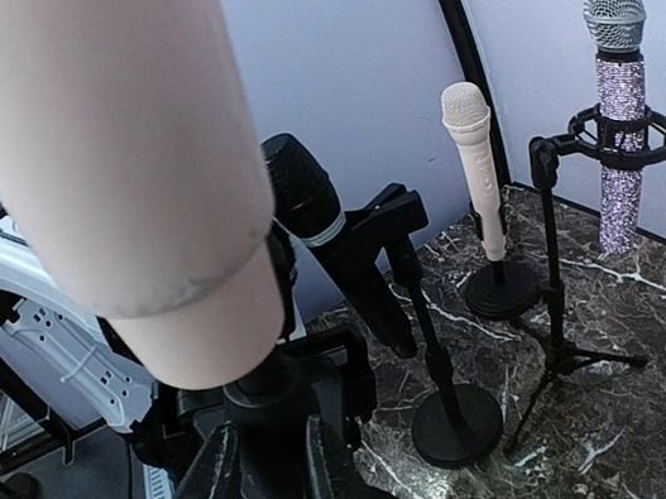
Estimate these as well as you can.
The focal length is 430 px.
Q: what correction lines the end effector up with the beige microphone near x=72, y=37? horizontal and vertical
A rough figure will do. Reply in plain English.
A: 0.02 m to the left and 0.09 m up in the tool frame.
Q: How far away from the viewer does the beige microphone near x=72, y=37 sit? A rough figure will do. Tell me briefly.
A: Maybe 0.03 m.
